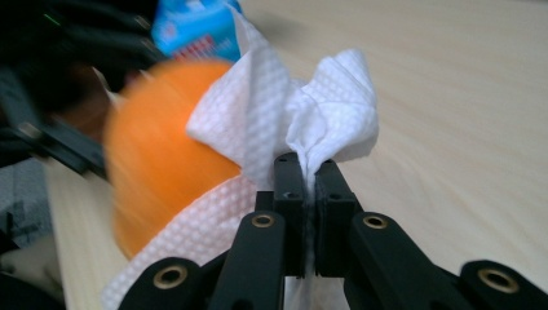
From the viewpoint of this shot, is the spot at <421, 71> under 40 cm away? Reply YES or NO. YES
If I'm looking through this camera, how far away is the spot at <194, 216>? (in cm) About 9.8 cm
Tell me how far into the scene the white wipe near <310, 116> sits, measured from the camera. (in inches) About 4.2 in
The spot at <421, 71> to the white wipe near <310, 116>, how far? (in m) About 0.253 m
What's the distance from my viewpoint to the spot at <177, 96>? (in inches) About 4.3 in
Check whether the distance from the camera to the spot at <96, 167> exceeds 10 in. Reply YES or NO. NO
